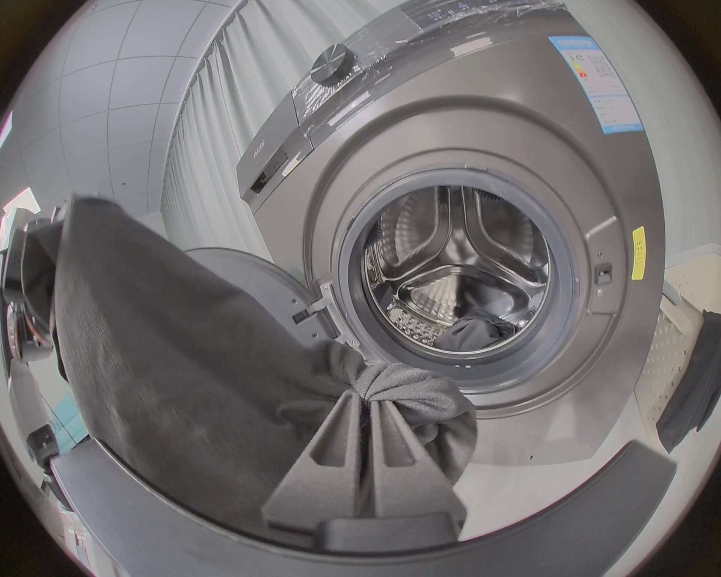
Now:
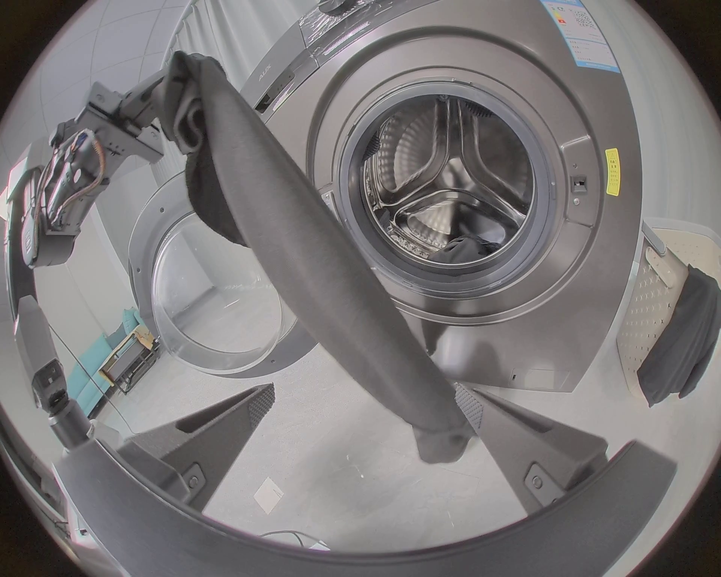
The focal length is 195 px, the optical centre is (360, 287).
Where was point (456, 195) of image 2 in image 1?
[461, 269]
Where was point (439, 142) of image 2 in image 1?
[441, 214]
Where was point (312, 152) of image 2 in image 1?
[309, 244]
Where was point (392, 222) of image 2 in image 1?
[395, 296]
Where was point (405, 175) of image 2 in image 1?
[407, 246]
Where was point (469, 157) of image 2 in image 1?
[472, 227]
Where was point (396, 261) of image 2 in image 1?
[402, 354]
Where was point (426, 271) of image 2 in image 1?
[435, 362]
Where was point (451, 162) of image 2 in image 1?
[454, 236]
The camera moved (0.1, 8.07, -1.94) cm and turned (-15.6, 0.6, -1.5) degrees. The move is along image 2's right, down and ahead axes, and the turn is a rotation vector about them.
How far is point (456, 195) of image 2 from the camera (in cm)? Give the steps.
Match in image 1: (461, 269)
Lens distortion: too large to triangulate
Estimated depth: about 47.5 cm
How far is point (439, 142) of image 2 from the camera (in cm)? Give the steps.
Match in image 1: (441, 214)
Lens distortion: too large to triangulate
Estimated depth: about 40.7 cm
